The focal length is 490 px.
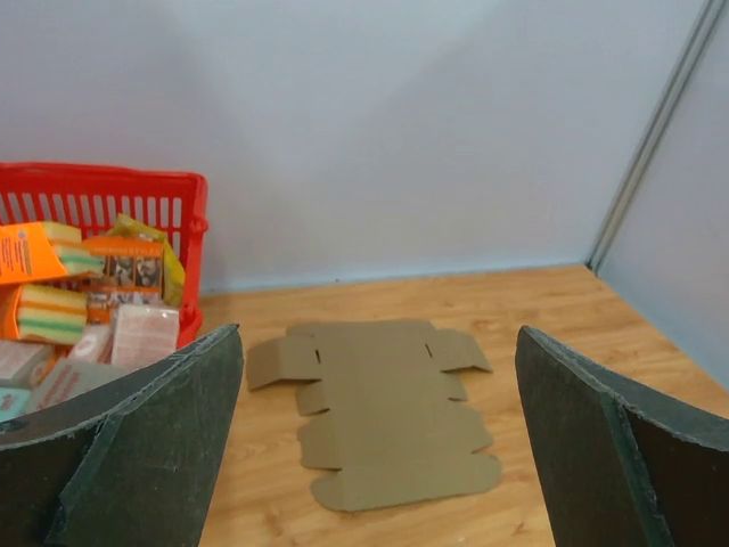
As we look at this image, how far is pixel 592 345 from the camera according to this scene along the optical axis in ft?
2.857

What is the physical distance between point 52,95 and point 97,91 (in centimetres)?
5.2

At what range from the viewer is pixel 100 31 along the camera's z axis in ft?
2.019

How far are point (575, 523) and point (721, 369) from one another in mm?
1005

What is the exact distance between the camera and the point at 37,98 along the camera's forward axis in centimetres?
63.6

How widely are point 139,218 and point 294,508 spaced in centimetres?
42.4

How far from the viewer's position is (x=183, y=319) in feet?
1.410

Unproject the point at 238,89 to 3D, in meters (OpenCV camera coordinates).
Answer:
(-0.177, -0.260, 0.702)

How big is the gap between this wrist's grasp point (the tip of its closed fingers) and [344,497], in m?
0.485

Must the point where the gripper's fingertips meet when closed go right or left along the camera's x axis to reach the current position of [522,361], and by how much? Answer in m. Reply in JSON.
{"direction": "right", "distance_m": 0.042}

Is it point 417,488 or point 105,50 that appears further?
point 105,50

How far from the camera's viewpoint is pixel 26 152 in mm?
667

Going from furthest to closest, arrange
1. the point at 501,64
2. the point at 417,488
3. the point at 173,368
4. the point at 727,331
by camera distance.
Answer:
the point at 727,331, the point at 501,64, the point at 417,488, the point at 173,368

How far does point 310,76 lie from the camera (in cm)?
72.2

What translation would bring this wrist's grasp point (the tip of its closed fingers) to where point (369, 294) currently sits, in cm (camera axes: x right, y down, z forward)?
(0.6, 2.0, 75.4)

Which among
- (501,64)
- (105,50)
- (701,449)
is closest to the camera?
(701,449)

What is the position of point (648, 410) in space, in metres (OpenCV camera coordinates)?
(0.050, 0.024, 0.083)

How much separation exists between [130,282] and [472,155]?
0.594m

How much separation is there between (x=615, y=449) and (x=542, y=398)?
3.8cm

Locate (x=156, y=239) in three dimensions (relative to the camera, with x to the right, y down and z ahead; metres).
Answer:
(-0.278, -0.045, 0.670)

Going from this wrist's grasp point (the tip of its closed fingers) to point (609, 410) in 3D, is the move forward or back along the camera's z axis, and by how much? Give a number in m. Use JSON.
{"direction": "back", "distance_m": 0.062}

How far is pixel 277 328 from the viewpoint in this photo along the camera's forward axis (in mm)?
794

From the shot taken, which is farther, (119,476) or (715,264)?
(715,264)

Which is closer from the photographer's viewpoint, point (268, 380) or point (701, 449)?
point (701, 449)

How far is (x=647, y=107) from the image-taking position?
946mm

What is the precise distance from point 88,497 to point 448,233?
922 millimetres

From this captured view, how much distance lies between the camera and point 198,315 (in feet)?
1.464
